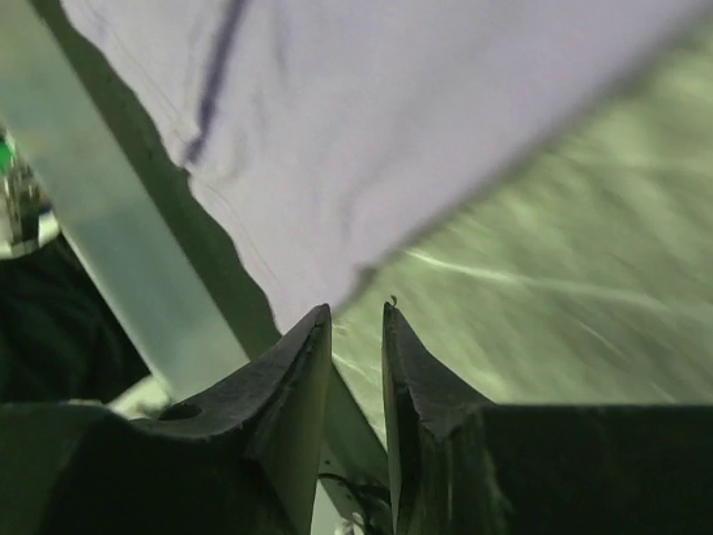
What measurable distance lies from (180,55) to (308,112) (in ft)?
0.325

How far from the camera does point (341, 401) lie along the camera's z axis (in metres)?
0.320

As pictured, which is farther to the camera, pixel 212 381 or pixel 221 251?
pixel 212 381

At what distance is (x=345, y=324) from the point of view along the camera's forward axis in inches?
10.62

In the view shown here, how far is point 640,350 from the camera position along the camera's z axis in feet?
0.482

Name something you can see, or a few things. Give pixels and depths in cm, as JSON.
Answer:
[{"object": "metal rail", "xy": [90, 205], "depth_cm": 53.9}, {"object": "shirt", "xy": [402, 75], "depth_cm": 16.1}, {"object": "table", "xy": [598, 272], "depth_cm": 14.4}]

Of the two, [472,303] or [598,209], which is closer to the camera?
[598,209]

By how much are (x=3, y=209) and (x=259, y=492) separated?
0.913m

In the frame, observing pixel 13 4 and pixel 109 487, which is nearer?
pixel 109 487

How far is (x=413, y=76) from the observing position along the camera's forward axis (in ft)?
0.519

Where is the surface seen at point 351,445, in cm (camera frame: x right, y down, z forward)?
(-0.3, 11.8, 34.3)

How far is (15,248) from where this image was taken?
0.893 m

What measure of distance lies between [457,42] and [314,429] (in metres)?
0.112

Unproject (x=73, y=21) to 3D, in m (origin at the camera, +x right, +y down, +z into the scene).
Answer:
(-0.187, -0.163, 0.338)

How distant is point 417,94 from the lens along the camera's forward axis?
0.160 m

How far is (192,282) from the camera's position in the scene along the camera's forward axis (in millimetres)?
417

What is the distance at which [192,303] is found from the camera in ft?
1.455
